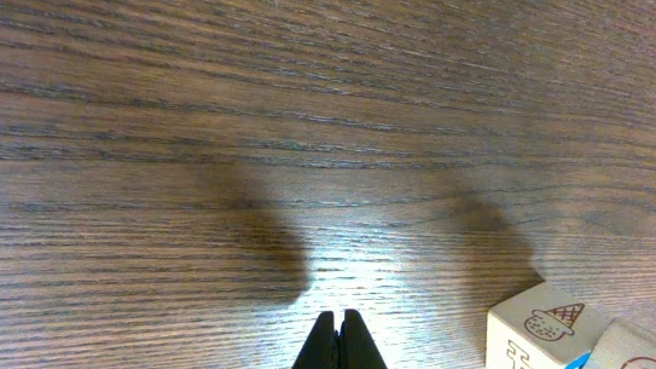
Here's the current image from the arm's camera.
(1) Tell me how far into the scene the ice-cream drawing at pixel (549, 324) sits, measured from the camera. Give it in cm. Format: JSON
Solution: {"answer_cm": 12.3}
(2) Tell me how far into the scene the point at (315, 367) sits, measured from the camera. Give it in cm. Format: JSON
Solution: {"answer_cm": 6.6}
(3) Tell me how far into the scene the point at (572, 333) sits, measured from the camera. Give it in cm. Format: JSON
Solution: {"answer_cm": 11.9}
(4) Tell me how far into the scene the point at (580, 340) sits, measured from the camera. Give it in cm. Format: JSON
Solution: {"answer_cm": 11.5}
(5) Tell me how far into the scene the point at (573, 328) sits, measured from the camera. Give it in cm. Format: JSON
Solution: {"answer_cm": 12.0}
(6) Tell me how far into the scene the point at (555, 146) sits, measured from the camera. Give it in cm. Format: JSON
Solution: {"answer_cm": 12.7}
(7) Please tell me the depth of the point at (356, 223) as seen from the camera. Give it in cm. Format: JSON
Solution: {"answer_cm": 10.5}
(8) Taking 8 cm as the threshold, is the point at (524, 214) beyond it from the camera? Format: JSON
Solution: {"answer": true}
